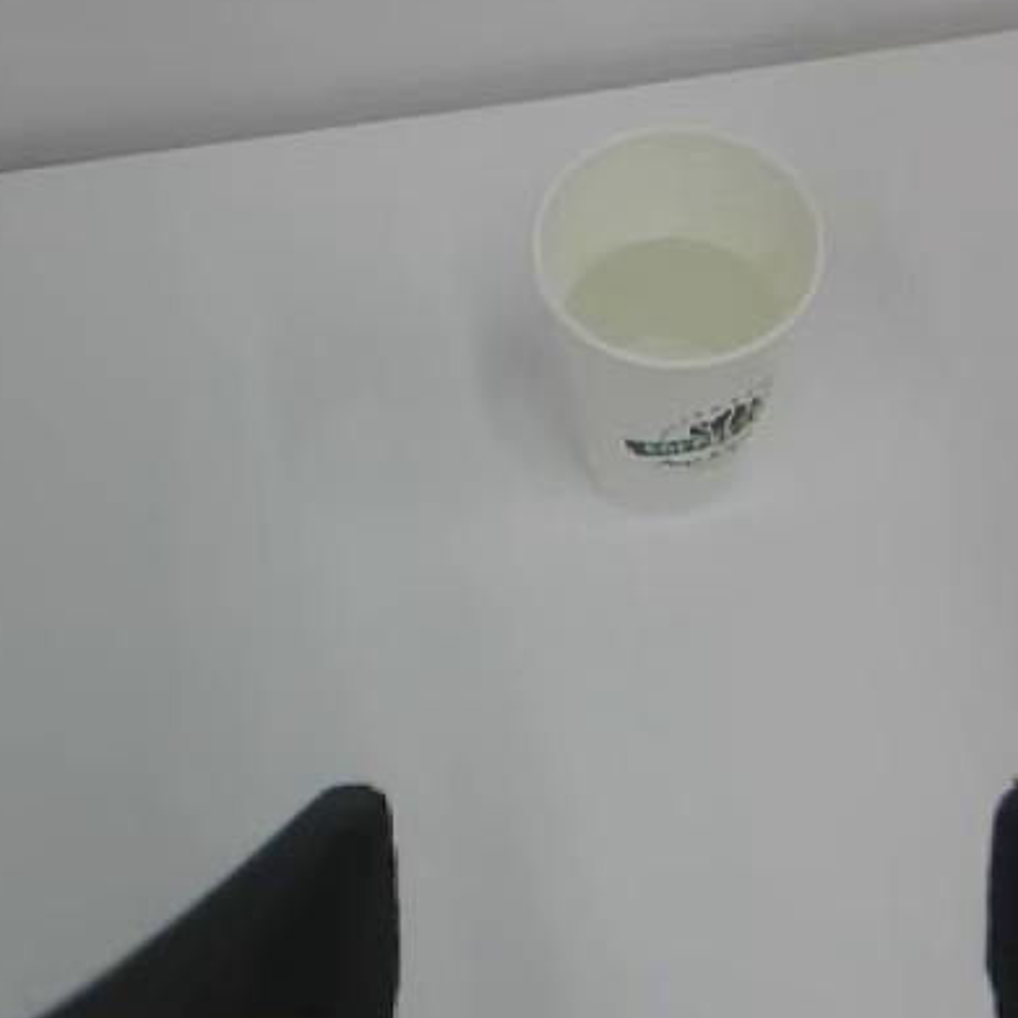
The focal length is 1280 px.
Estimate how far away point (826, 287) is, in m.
0.509
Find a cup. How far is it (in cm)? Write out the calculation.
Location: (678, 235)
Opposite edges: (644, 130), (736, 461)
Apparent span = sqrt((736 - 644)**2 + (461 - 130)**2) = 344 px
Physical span ~ 10.7 cm
Distance from the camera = focal length * physical span / apparent span = 1280 * 10.7 / 344 = 39.8 cm
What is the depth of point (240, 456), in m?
0.464
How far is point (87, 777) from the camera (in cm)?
40.7
